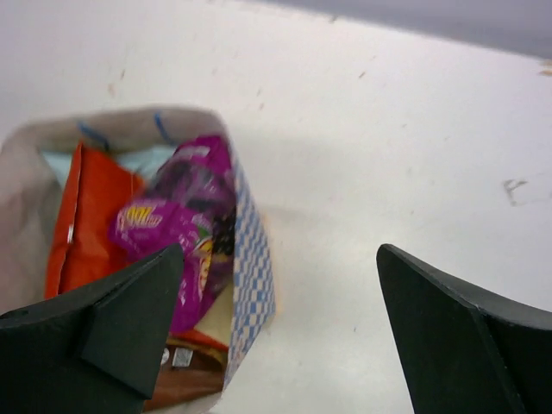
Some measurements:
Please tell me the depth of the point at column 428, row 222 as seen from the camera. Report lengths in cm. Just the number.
54.6
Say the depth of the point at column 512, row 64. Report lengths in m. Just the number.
0.603
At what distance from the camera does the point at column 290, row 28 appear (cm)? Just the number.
61.6
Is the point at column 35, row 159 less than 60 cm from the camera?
Yes
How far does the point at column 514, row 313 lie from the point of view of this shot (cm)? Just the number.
7.3
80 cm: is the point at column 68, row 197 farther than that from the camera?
No
